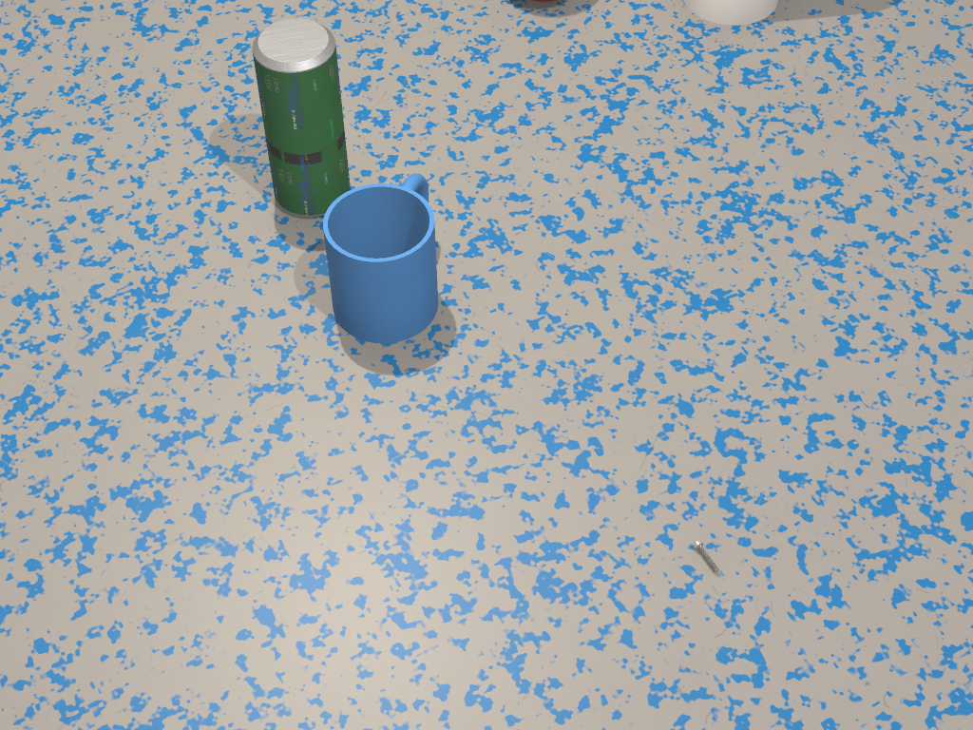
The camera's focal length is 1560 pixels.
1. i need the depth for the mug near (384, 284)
960 mm
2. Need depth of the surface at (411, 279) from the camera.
966 mm
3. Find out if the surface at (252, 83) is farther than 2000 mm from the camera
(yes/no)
No
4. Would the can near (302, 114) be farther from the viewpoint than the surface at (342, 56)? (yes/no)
No
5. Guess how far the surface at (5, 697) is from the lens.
840 mm
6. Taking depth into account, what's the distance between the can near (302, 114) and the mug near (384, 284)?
132 mm
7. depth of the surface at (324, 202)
1065 mm
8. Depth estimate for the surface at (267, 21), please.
1219 mm
